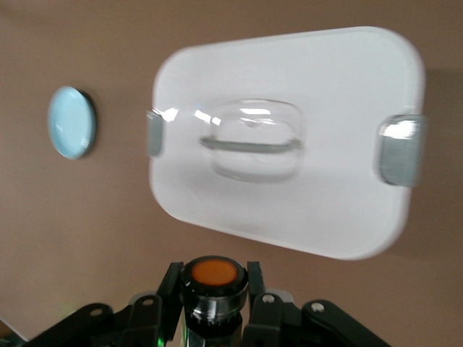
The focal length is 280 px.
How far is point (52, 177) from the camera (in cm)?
82.9
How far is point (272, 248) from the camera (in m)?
0.50
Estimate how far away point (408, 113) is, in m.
0.25
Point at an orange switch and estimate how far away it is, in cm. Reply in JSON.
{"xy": [214, 277], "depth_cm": 14.3}
